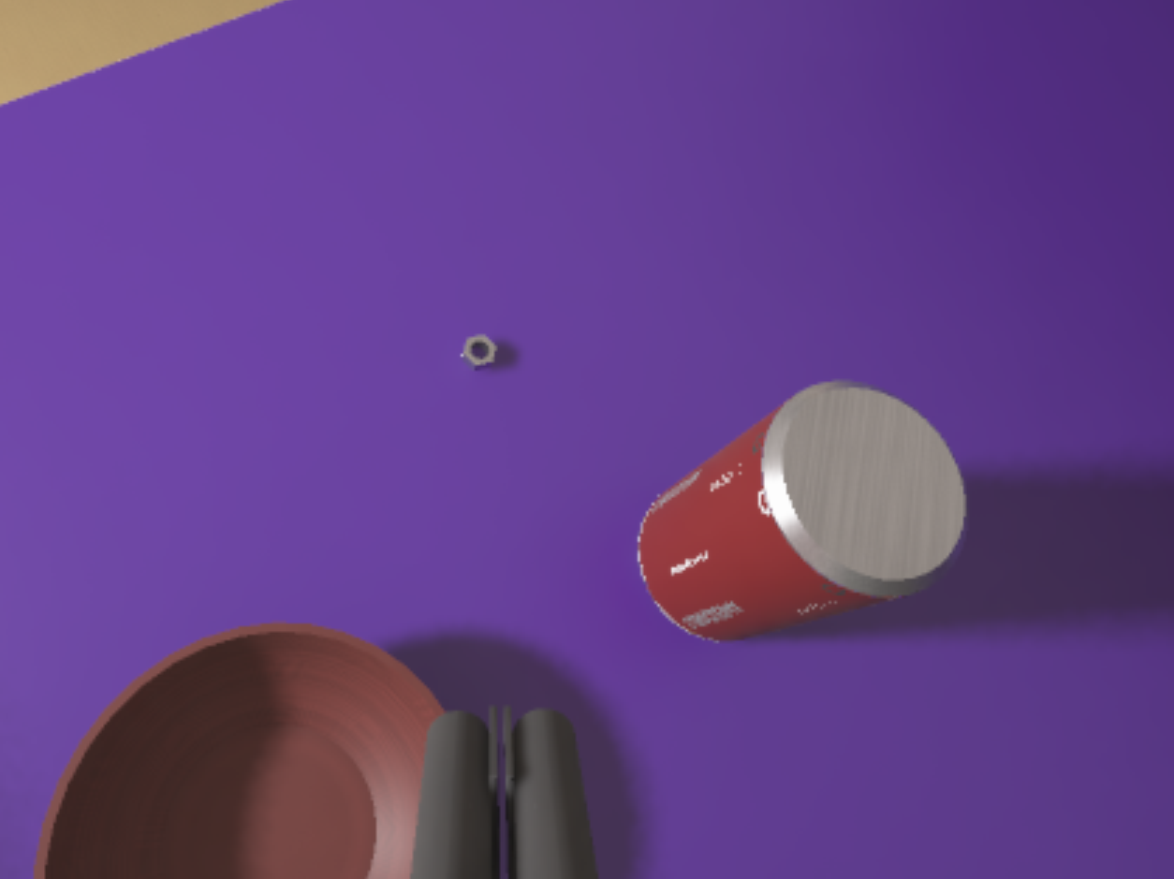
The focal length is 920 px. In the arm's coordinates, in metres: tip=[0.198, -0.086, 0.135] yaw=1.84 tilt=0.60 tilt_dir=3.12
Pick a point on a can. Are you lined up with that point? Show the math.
Can: pixel (807, 518)
Going straight down, the gripper lands at: (376, 757)
Gap right in the picture: about 0.113 m
Gap up in the picture: about 0.060 m
Picture right, in the arm's axes = (cos(yaw), sin(yaw)) = (cos(1.84), sin(1.84)) = (-0.266, 0.964)
Picture up, in the arm's axes = (-sin(yaw), cos(yaw)) = (-0.964, -0.266)
Move = gap right * picture right + gap up * picture up = 0.113 * (-0.266, 0.964) + 0.060 * (-0.964, -0.266) = (-0.088, 0.093) m
New position = tip + move = (0.198, -0.086) + (-0.088, 0.093) = (0.110, 0.007) m
Distance to move = sqrt((-0.088)^2 + 0.093^2) = 0.128 m
Lined up (within 0.02 m)? 0.128 >= 0.02, so no
